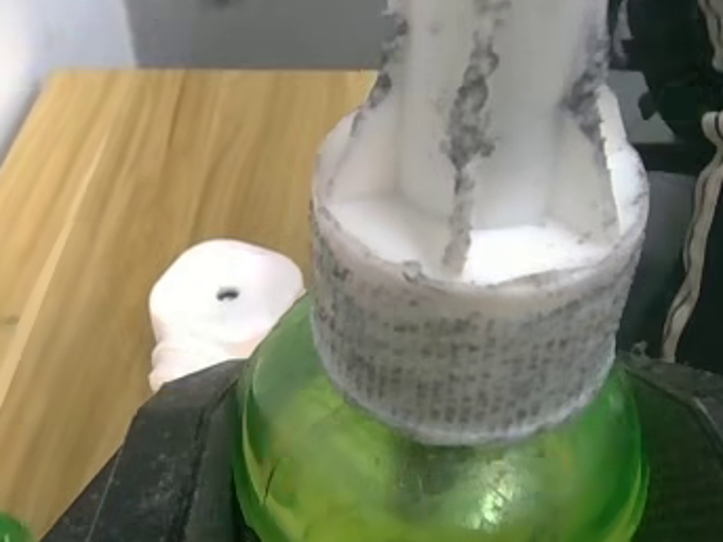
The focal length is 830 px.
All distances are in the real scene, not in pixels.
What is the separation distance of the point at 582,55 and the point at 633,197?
1.1 centimetres

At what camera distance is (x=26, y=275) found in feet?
1.277

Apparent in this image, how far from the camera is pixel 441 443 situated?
0.217ft

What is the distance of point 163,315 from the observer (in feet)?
1.090

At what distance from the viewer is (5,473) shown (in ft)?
0.997

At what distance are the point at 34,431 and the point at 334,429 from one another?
0.281 metres

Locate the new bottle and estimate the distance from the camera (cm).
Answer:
(435, 511), 6.8 cm

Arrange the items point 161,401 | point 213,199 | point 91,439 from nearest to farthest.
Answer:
point 161,401 → point 91,439 → point 213,199

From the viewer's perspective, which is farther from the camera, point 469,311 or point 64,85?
point 64,85

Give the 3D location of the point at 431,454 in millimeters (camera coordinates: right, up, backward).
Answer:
(6, -15, -68)

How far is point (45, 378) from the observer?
13.37 inches

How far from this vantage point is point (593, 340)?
64 mm

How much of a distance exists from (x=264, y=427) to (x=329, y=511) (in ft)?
0.034

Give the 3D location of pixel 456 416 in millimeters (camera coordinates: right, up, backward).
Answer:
(7, -11, -64)

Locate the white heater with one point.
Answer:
(211, 304)

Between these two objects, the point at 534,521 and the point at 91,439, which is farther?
the point at 91,439

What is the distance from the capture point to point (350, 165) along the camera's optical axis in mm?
63

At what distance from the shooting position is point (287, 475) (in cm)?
7.3
